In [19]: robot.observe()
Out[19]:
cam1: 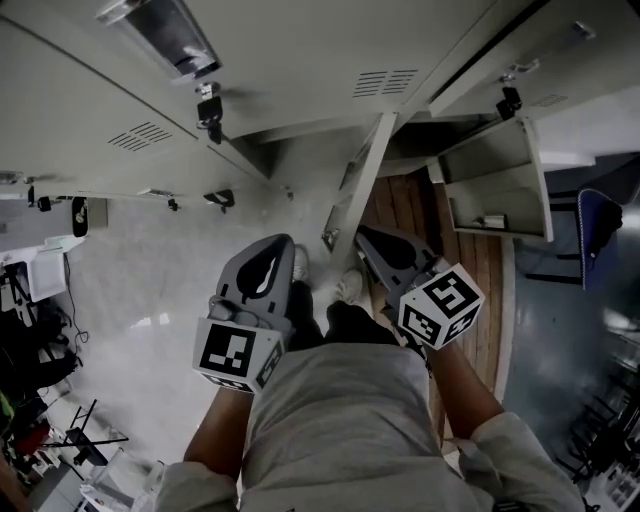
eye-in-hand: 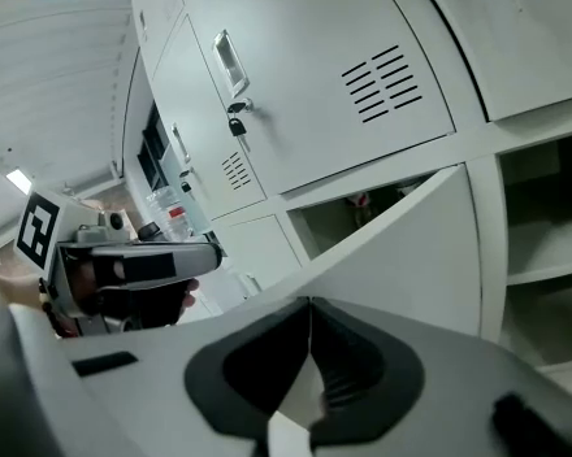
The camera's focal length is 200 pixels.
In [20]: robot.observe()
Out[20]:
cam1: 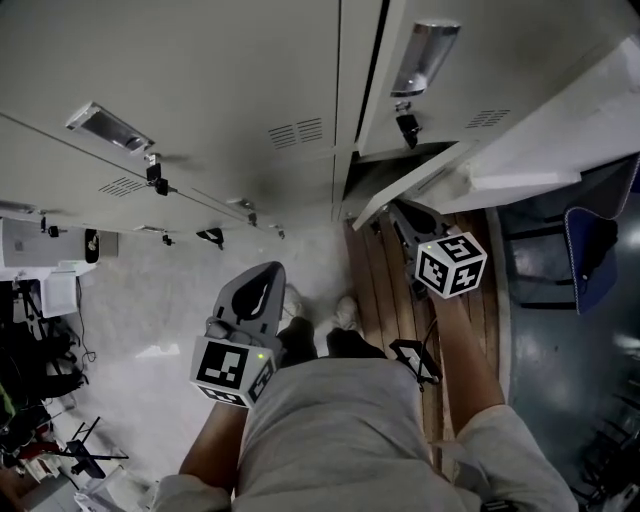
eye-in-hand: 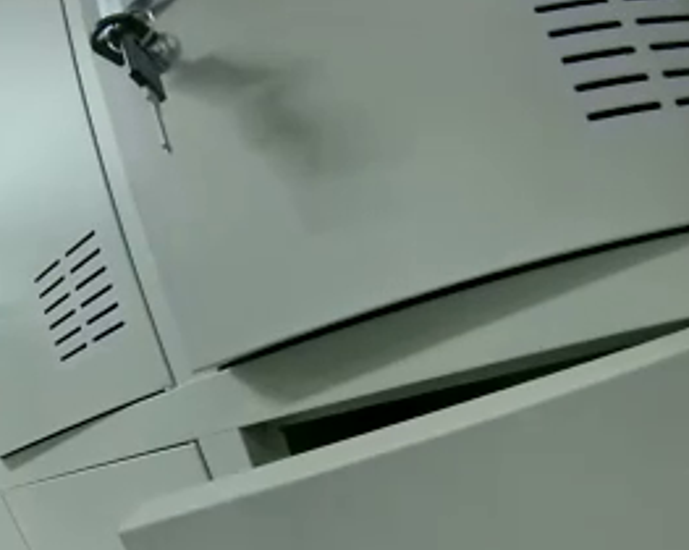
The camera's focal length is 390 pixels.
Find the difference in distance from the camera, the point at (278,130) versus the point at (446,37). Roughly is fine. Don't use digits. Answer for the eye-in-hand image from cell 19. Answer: sixteen centimetres
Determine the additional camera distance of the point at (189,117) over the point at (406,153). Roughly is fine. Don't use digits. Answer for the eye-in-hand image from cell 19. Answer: twenty-one centimetres
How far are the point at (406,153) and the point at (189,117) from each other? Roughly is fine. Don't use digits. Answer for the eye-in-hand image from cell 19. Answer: forty-four centimetres
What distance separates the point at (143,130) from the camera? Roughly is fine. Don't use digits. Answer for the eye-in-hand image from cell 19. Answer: two hundred forty-nine centimetres
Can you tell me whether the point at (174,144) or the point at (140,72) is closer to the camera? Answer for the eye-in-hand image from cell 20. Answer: the point at (140,72)
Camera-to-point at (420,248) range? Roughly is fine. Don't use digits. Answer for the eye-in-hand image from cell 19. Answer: thirteen centimetres
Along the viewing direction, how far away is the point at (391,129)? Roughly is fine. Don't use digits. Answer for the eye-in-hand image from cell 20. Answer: fifteen centimetres
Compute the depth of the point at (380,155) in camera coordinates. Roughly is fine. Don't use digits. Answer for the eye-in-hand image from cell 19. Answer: nineteen centimetres
